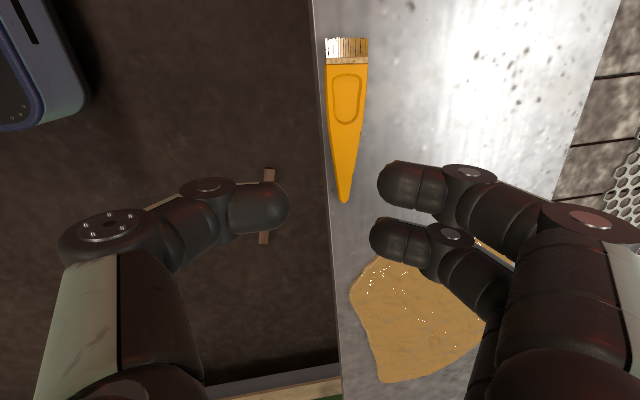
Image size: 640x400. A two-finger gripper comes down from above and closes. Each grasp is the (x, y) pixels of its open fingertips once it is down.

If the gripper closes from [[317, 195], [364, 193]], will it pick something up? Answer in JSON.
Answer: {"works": false, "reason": "off_balance"}

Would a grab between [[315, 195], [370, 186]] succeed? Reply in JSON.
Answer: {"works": false, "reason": "off_balance"}

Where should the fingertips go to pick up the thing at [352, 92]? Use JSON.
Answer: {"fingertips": [[313, 130], [374, 127]]}

